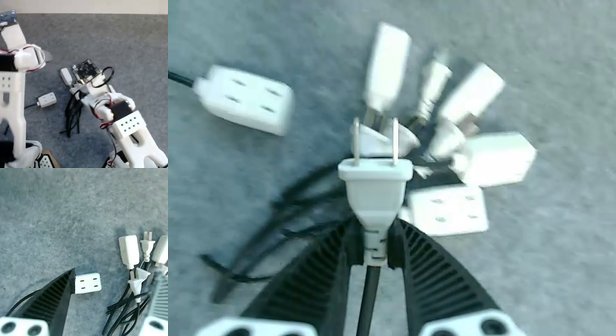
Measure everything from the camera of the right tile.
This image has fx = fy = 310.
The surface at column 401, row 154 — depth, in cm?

Roughly 20.9cm

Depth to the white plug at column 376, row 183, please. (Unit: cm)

Roughly 11.4cm

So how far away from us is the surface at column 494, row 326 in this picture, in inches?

Roughly 2.9in

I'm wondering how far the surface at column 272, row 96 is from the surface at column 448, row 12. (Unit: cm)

Roughly 14.8cm

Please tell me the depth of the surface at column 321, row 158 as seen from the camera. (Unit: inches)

Roughly 8.6in

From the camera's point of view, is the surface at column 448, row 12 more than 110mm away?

Yep

